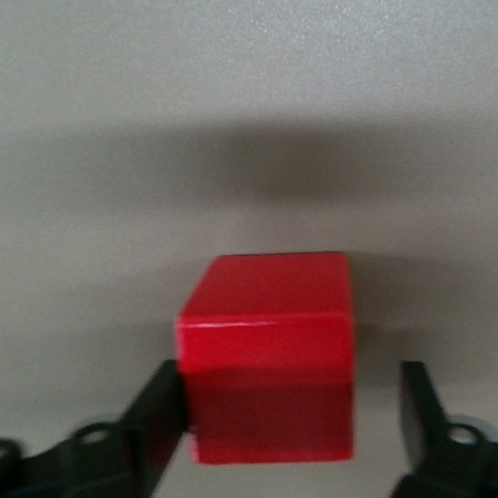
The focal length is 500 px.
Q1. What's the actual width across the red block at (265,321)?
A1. 47 millimetres

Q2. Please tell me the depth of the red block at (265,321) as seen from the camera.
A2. 133 millimetres

